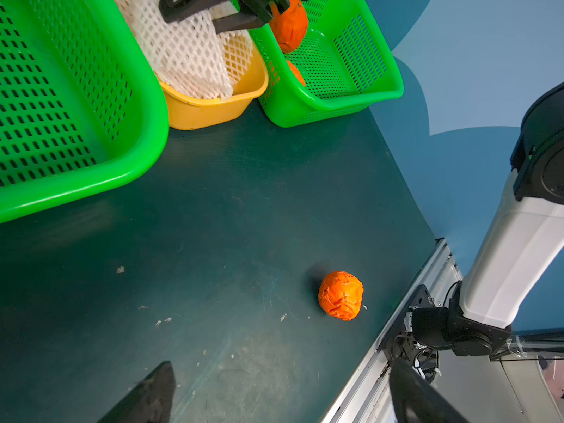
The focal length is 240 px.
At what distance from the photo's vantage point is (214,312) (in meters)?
0.252

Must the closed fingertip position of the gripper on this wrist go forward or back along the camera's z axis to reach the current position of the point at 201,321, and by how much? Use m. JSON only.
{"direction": "forward", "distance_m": 0.150}

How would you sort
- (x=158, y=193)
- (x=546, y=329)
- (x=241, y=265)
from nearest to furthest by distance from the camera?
(x=158, y=193) → (x=241, y=265) → (x=546, y=329)

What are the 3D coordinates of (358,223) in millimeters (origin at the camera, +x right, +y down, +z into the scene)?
(142, 23, 439)

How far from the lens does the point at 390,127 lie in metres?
0.617

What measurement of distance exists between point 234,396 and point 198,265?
13.2 cm

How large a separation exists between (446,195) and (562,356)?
16.20 inches

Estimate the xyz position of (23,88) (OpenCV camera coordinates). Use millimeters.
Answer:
(-229, -102, 217)

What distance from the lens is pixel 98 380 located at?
0.612 feet

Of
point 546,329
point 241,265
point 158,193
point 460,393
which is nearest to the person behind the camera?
point 158,193

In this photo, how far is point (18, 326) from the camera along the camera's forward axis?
0.174m

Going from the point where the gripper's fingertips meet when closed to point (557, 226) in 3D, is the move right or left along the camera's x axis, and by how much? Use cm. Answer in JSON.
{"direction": "right", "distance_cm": 25.0}

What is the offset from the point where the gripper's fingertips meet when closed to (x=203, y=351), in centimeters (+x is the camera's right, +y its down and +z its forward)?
(-8.1, 7.8, 14.2)

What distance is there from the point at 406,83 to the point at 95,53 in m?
0.600

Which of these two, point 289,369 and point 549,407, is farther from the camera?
point 549,407

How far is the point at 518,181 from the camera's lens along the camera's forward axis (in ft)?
0.733

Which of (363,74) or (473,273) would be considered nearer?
(473,273)

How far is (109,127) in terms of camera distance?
0.223 m

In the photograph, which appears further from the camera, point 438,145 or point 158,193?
point 438,145

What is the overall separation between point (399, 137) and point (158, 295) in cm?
62.0

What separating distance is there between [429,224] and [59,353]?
724 millimetres

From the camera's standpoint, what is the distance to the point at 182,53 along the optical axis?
236 mm

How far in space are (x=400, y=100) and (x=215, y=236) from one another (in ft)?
1.813

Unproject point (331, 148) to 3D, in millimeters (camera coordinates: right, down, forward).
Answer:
(95, -111, 460)

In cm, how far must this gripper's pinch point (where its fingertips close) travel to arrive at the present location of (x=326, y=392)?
27.2

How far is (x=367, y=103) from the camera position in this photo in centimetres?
40.0

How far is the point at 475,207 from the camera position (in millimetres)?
550
